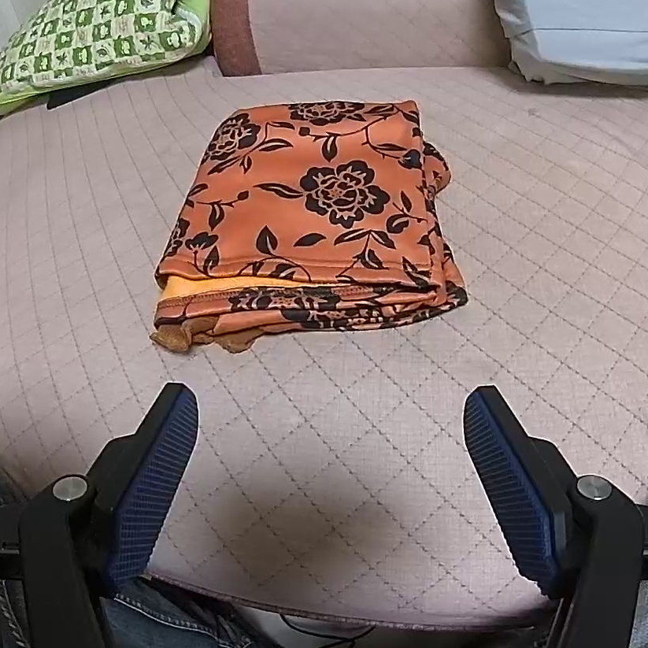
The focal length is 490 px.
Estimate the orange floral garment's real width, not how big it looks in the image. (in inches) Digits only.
9.0
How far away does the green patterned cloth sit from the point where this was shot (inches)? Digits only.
29.0
